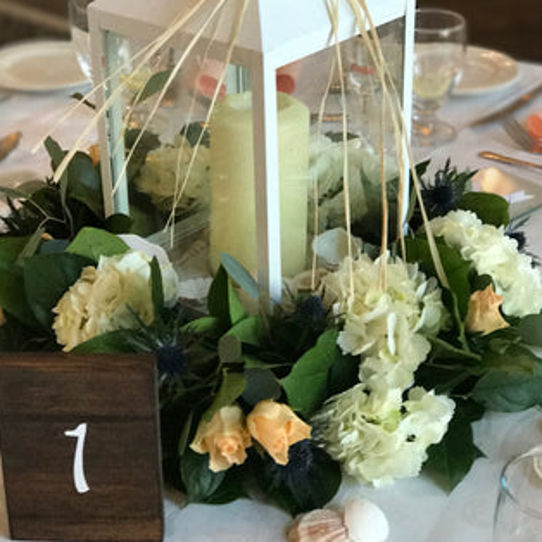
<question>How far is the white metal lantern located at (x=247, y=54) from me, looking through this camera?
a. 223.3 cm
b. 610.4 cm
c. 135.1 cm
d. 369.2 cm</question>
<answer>c</answer>
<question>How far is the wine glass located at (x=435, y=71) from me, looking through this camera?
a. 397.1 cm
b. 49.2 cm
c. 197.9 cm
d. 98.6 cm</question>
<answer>c</answer>
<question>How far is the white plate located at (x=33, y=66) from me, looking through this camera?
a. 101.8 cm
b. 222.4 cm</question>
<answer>b</answer>
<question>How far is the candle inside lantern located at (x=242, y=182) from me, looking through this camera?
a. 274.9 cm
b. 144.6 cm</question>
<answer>b</answer>
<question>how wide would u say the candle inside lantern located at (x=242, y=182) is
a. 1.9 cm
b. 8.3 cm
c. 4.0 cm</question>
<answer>b</answer>
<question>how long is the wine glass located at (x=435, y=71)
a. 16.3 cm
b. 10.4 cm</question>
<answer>a</answer>
